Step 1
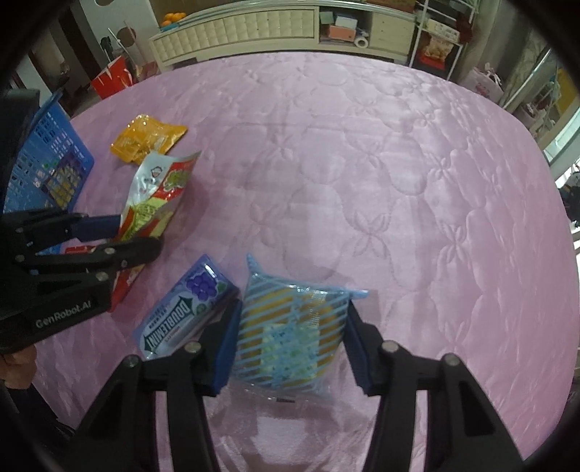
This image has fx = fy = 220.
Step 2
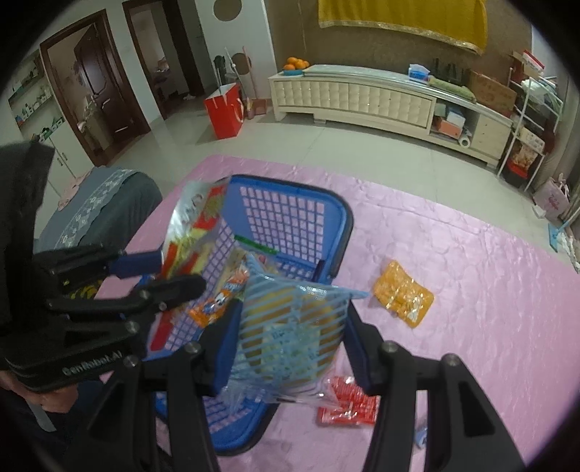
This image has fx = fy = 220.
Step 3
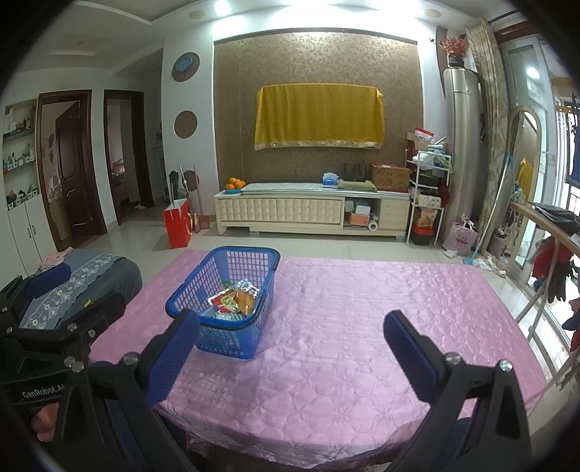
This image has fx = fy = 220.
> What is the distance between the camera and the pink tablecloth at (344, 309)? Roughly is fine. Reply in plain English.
About 52 cm from the camera.
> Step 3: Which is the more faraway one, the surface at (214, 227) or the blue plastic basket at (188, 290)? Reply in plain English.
The surface at (214, 227), by depth.
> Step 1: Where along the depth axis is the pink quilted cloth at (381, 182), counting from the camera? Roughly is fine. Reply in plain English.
Roughly 15 cm from the viewpoint.
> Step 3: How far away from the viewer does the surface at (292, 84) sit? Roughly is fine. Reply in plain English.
Estimated at 160 cm.
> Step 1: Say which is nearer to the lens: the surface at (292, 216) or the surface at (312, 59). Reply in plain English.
The closer one is the surface at (292, 216).
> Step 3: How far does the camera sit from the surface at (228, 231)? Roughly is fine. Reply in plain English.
It's 209 cm away.
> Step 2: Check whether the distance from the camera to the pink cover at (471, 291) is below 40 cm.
Yep.
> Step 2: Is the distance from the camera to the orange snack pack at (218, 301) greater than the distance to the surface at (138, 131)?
Nope.
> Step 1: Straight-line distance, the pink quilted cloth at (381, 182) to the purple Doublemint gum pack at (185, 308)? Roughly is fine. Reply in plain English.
Around 16 cm, point to point.
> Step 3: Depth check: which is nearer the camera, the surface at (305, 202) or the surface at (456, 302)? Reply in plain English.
The surface at (456, 302), I think.
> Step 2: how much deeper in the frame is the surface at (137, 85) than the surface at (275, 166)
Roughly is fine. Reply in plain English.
120 cm, approximately.
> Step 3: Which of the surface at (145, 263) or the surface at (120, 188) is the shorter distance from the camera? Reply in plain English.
Going with the surface at (145, 263).
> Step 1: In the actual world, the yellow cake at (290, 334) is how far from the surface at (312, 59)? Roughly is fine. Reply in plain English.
I'd say 33 cm.
